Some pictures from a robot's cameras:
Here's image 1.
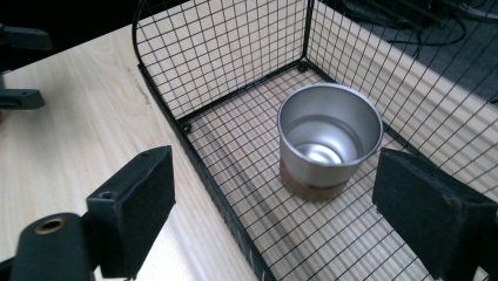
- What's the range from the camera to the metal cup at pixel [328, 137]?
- Approx. 252 mm
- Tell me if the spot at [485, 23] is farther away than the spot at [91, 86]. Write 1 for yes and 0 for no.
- 1
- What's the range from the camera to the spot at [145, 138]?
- Approx. 311 mm
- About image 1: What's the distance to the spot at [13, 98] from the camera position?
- Approx. 256 mm
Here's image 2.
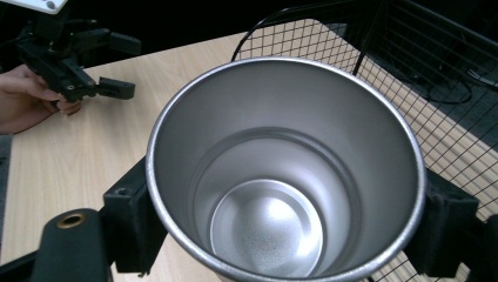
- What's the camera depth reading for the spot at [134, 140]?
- Approx. 356 mm
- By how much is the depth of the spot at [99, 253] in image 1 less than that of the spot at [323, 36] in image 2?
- 490 mm
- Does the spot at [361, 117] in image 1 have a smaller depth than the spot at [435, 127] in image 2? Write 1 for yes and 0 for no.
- 1
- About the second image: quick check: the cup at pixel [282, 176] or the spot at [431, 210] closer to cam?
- The spot at [431, 210]
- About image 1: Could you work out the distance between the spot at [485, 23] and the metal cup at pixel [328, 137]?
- Approx. 1833 mm
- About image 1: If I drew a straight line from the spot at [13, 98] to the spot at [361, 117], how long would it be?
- Approx. 335 mm
